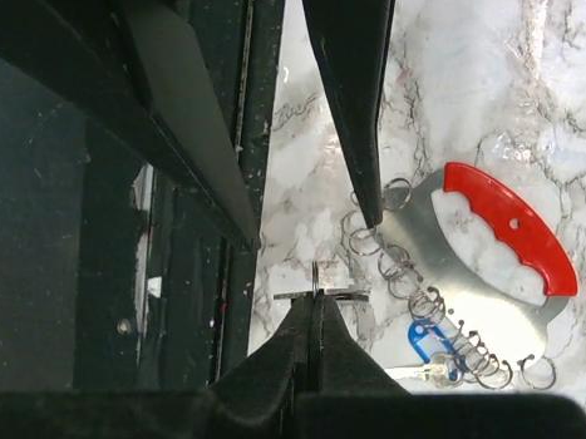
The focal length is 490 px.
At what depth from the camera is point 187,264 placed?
15.26 inches

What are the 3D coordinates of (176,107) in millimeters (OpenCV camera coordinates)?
(-28, -27, 123)

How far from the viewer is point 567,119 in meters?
0.302

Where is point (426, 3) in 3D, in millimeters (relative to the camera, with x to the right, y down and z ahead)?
(89, -145, 329)

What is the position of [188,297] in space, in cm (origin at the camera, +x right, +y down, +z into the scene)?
(-8.0, 6.1, 38.8)

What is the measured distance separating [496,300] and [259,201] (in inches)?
7.15

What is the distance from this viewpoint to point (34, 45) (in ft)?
0.313

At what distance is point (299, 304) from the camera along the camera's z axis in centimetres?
13.5

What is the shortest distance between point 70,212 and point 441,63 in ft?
1.014

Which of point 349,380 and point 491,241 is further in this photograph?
point 491,241

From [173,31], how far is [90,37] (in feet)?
0.122

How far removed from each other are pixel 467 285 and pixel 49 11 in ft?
0.952

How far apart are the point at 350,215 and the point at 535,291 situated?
133 millimetres

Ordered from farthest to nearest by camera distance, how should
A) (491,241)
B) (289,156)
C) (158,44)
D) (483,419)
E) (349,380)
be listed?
(289,156) → (491,241) → (158,44) → (349,380) → (483,419)

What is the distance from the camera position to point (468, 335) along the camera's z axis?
1.046ft

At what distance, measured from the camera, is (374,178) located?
0.134 m

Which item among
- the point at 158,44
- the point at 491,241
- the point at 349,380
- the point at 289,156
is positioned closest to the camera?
the point at 349,380

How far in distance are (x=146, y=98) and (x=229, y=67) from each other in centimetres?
28.0

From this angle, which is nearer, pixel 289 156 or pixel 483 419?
pixel 483 419

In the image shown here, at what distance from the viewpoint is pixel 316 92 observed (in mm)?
353

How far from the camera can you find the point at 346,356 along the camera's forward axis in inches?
3.71

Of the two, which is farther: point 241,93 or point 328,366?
point 241,93

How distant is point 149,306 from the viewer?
1.301ft
